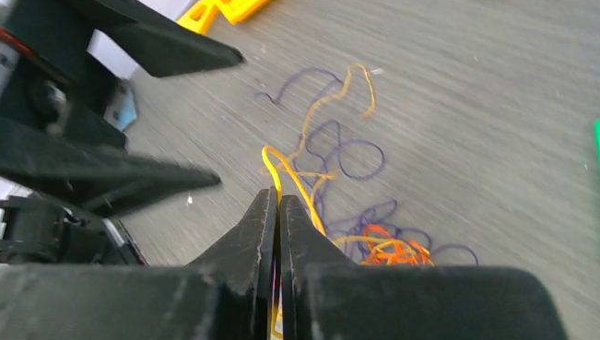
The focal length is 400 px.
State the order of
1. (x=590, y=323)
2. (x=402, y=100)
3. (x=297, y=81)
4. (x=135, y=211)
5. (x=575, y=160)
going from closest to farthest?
(x=135, y=211) < (x=590, y=323) < (x=575, y=160) < (x=402, y=100) < (x=297, y=81)

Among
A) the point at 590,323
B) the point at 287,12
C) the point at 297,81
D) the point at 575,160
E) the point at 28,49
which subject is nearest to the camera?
the point at 28,49

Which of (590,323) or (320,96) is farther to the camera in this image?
(320,96)

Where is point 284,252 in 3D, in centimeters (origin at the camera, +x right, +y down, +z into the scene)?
(-0.4, 1.9, 9.0)

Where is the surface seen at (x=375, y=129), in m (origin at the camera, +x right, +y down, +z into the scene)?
(0.085, -0.046, 0.453)

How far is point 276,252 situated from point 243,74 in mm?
517

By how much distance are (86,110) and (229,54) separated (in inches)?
3.73

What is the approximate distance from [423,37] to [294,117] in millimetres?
183

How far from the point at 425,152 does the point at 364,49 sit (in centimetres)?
16.6

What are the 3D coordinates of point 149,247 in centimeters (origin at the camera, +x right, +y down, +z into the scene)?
(-20.6, 10.6, 54.3)

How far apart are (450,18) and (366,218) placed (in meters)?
0.255

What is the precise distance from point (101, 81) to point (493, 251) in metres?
0.344

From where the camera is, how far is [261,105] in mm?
546

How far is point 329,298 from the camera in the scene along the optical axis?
34mm

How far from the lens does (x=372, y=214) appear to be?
41.9 centimetres

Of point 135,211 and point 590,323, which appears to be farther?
point 590,323

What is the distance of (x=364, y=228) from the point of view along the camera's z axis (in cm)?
41.7

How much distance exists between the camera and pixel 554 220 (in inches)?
13.58

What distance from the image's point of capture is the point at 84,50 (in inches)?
9.17

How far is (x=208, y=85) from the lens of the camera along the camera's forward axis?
612mm

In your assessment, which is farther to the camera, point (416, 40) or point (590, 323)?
point (416, 40)

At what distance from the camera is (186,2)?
0.794 meters

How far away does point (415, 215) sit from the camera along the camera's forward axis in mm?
399
